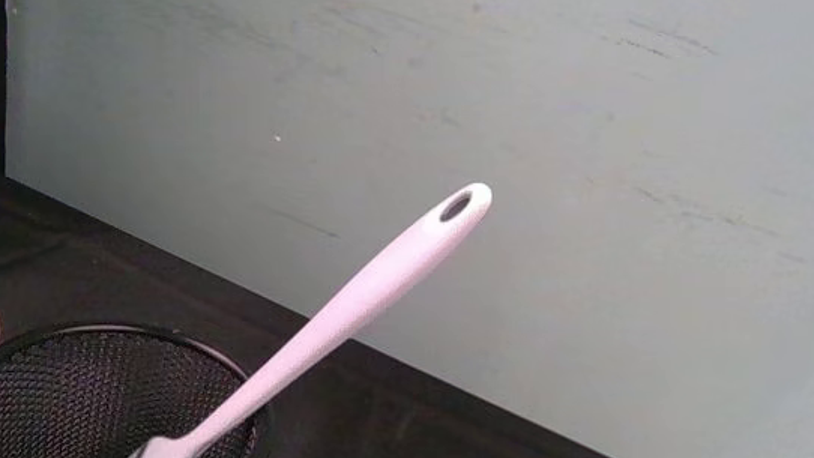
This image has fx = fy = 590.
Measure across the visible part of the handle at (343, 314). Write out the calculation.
Physical size: about 12.7 cm
Edge pixels: (186, 450), (490, 189)
Apparent size = sqrt((490 - 186)^2 + (450 - 189)^2) = 401 px
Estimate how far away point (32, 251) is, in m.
0.412
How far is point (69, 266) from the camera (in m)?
0.412
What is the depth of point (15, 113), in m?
0.840
